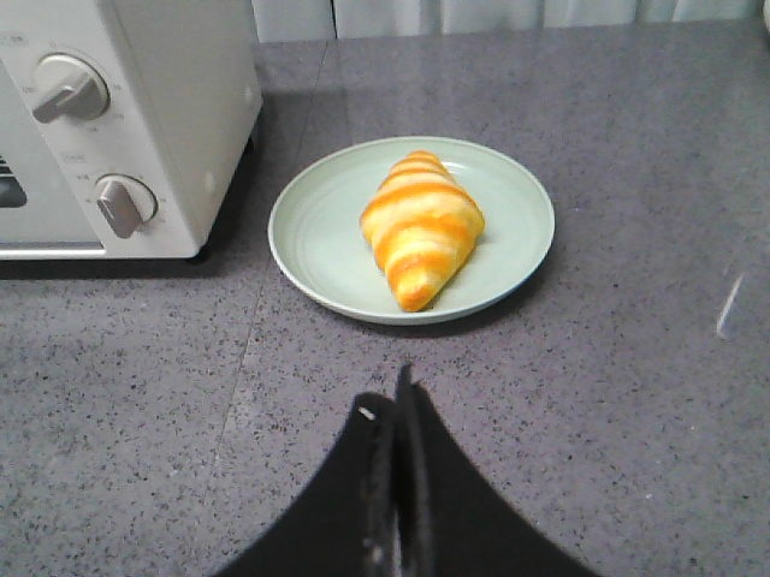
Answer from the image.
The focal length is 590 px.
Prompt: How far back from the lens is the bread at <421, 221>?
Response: 37.6 cm

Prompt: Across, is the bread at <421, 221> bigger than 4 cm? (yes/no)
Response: yes

